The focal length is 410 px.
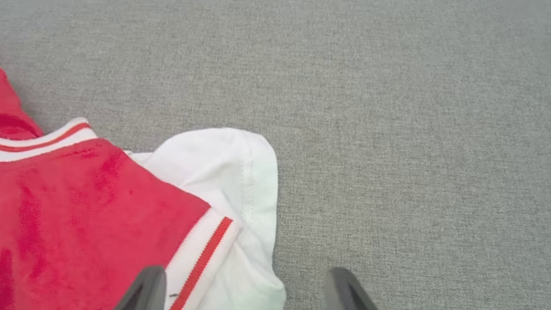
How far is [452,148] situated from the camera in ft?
0.808

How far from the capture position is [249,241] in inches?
6.50

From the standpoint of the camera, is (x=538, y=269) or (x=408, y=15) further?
(x=408, y=15)

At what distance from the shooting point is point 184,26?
302 millimetres

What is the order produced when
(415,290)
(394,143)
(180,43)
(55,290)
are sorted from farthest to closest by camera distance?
(180,43) → (394,143) → (415,290) → (55,290)

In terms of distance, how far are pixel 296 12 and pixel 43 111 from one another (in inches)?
7.55

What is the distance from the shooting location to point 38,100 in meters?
0.249

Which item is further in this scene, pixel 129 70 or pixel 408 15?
pixel 408 15

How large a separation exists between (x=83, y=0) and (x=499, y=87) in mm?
309

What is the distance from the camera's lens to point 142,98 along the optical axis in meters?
0.254

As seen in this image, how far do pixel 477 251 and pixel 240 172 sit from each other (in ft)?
0.409

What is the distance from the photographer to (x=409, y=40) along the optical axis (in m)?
0.307

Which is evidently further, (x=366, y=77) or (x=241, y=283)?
(x=366, y=77)

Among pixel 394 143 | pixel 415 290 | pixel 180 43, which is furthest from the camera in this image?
pixel 180 43

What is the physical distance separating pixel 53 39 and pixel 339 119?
0.677ft

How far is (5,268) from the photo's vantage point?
15.0 cm

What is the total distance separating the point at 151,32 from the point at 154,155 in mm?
141

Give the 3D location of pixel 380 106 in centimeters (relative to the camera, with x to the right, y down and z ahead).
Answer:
(6.4, -2.8, 26.2)

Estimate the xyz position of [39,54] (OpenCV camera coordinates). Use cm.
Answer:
(-16.2, -6.9, 27.7)

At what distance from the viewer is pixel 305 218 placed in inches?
8.27

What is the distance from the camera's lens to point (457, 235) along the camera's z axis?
8.32 inches

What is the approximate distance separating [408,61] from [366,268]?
0.514 ft

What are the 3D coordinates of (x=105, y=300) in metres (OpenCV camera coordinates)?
(-0.062, 0.053, 0.140)
